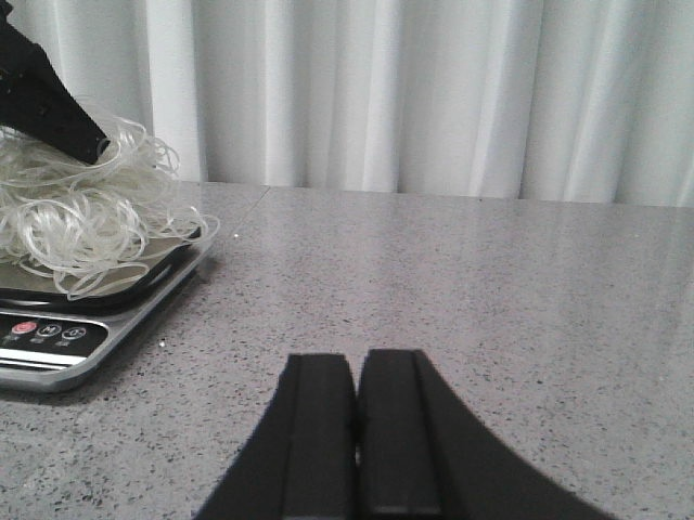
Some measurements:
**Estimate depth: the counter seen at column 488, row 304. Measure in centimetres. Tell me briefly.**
Approximately 39.7 centimeters.

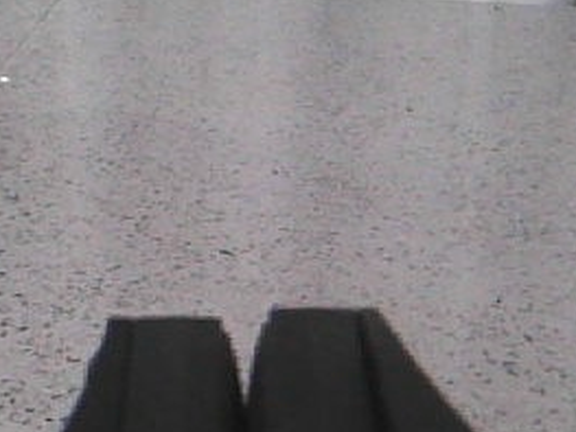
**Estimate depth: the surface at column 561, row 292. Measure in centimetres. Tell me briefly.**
Approximately 36.0 centimeters.

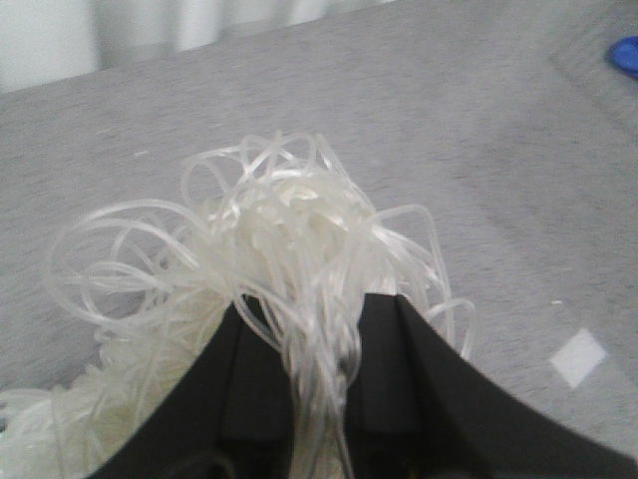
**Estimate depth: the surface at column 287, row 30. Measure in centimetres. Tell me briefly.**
Approximately 53.8 centimeters.

